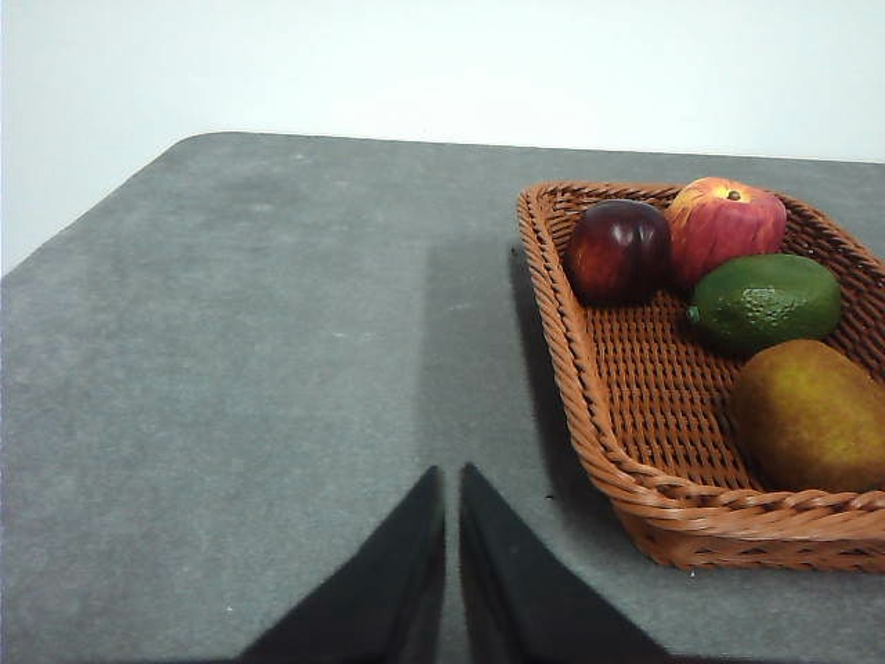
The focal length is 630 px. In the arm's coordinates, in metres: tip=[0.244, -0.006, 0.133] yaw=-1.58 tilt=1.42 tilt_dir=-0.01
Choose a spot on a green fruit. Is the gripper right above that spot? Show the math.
Green fruit: at (765, 299)
Where the gripper would land: below the picture
Offset right in the picture ≈ 0.159 m
Offset up in the picture ≈ 0.197 m
Picture right, in the arm's axes = (cos(yaw), sin(yaw)) = (cos(-1.58), sin(-1.58)) = (-0.009, -1.000)
Picture up, in the arm's axes = (-sin(yaw), cos(yaw)) = (1.000, -0.009)
Move = offset right * picture right + offset up * picture up = 0.159 * (-0.009, -1.000) + 0.197 * (1.000, -0.009) = (0.196, -0.161) m
Goal = tip + move = (0.244, -0.006) + (0.196, -0.161) = (0.440, -0.167) m
Length of the move = sqrt(0.196^2 + (-0.161)^2) = 0.254 m
Lined up (within 0.02 m)? 0.254 >= 0.02, so no
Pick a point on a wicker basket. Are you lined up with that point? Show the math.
Wicker basket: at (593, 400)
Where the gripper would land: below the picture
Offset right in the picture ≈ 0.051 m
Offset up in the picture ≈ 0.096 m
Picture right, in the arm's axes = (cos(yaw), sin(yaw)) = (cos(-1.58), sin(-1.58)) = (-0.009, -1.000)
Picture up, in the arm's axes = (-sin(yaw), cos(yaw)) = (1.000, -0.009)
Move = offset right * picture right + offset up * picture up = 0.051 * (-0.009, -1.000) + 0.096 * (1.000, -0.009) = (0.096, -0.052) m
Goal = tip + move = (0.244, -0.006) + (0.096, -0.052) = (0.340, -0.058) m
Length of the move = sqrt(0.096^2 + (-0.052)^2) = 0.109 m
Lined up (within 0.02 m)? 0.109 >= 0.02, so no
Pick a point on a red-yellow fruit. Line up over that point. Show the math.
Red-yellow fruit: at (726, 226)
Where the gripper would land: below the picture
Offset right in the picture ≈ 0.155 m
Offset up in the picture ≈ 0.251 m
Picture right, in the arm's axes = (cos(yaw), sin(yaw)) = (cos(-1.58), sin(-1.58)) = (-0.009, -1.000)
Picture up, in the arm's axes = (-sin(yaw), cos(yaw)) = (1.000, -0.009)
Move = offset right * picture right + offset up * picture up = 0.155 * (-0.009, -1.000) + 0.251 * (1.000, -0.009) = (0.250, -0.157) m
Goal = tip + move = (0.244, -0.006) + (0.250, -0.157) = (0.494, -0.163) m
Length of the move = sqrt(0.250^2 + (-0.157)^2) = 0.295 m
Already lined up (within 0.02 m)? 0.295 >= 0.02, so no
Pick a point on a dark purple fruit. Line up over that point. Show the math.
Dark purple fruit: at (616, 249)
Where the gripper would land: below the picture
Offset right in the picture ≈ 0.094 m
Offset up in the picture ≈ 0.247 m
Picture right, in the arm's axes = (cos(yaw), sin(yaw)) = (cos(-1.58), sin(-1.58)) = (-0.009, -1.000)
Picture up, in the arm's axes = (-sin(yaw), cos(yaw)) = (1.000, -0.009)
Move = offset right * picture right + offset up * picture up = 0.094 * (-0.009, -1.000) + 0.247 * (1.000, -0.009) = (0.246, -0.096) m
Goal = tip + move = (0.244, -0.006) + (0.246, -0.096) = (0.490, -0.102) m
Length of the move = sqrt(0.246^2 + (-0.096)^2) = 0.264 m
Already lined up (within 0.02 m)? 0.264 >= 0.02, so no
